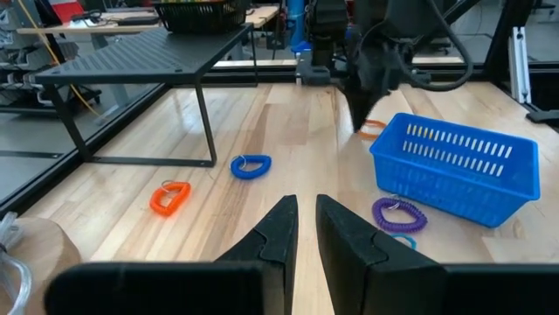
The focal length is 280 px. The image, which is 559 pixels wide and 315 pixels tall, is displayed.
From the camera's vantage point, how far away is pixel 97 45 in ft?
7.241

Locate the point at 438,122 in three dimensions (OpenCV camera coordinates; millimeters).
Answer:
(200, -49, 360)

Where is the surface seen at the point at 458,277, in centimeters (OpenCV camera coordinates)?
(2.2, 1.5, 3.5)

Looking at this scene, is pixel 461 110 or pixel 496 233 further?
pixel 461 110

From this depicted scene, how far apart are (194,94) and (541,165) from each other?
629mm

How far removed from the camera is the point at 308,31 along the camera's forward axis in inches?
23.38

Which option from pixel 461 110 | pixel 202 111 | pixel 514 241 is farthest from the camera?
pixel 461 110

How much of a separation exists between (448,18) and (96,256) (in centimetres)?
69.9

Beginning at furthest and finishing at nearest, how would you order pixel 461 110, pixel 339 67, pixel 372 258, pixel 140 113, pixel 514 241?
1. pixel 339 67
2. pixel 140 113
3. pixel 461 110
4. pixel 514 241
5. pixel 372 258

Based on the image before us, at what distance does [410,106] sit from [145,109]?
53.1cm

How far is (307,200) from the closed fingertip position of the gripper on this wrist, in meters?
0.232

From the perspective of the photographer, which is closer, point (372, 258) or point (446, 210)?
point (372, 258)

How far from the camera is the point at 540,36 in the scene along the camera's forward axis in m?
3.535

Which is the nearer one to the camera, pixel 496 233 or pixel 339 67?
pixel 496 233

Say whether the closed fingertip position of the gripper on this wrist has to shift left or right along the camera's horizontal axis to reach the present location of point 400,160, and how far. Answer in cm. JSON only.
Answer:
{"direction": "right", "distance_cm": 11.5}

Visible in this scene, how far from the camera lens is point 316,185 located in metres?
0.361

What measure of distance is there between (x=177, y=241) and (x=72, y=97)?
9.246 feet

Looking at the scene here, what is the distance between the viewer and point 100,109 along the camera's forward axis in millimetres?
2519

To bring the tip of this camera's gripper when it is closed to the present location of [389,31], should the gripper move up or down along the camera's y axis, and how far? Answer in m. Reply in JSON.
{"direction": "up", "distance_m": 0.167}

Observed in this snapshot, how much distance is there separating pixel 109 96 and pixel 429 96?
294.0cm

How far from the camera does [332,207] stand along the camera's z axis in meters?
0.092

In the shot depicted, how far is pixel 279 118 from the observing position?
20.39 inches

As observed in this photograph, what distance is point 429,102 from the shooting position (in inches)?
21.10

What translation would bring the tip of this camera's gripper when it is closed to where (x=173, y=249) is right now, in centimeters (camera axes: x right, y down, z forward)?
(-12.2, 7.3, 18.2)

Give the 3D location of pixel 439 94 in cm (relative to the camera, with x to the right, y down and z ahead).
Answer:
(31.7, -13.1, 56.4)

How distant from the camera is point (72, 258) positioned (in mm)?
269

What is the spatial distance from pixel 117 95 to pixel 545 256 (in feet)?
9.573
